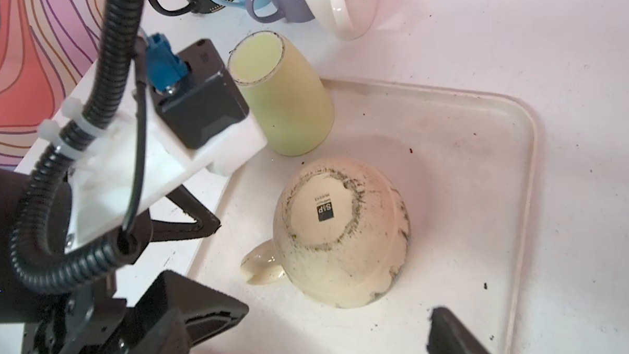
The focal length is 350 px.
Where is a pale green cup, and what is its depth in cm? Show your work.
Position in the image: (286, 98)
Edge pixels: (252, 33), (314, 148)
Size in the image = √((314 − 252)² + (148 − 33)²) = 131 px
Actual size ≈ 12.2 cm
Depth = focal length × actual size / size in the image = 350 × 12.2 / 131 = 32.6 cm
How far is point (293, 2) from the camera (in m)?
0.436
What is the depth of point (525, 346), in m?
0.233
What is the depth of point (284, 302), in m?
0.305
